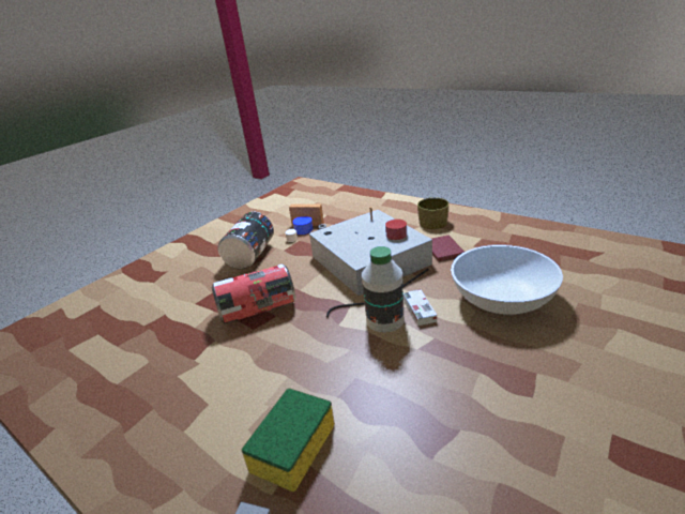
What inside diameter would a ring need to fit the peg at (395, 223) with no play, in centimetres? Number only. 3.9
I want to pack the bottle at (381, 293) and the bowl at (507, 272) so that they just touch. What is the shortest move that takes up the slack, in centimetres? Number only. 8.0
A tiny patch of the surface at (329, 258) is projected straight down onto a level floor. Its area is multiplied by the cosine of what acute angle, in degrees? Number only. 90
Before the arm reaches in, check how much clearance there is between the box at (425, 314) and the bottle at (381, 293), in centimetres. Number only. 1.3
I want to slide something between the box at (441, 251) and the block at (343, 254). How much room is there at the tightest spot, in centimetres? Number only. 1.2
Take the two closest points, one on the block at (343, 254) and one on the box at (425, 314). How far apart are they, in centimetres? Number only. 5.5
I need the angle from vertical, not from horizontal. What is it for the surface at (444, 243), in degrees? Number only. 90
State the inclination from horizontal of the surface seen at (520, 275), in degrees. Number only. 39
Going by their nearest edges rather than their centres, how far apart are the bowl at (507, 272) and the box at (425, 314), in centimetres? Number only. 4.7
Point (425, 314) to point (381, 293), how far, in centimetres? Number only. 8.5
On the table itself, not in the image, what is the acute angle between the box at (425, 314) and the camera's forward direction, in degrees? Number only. 8
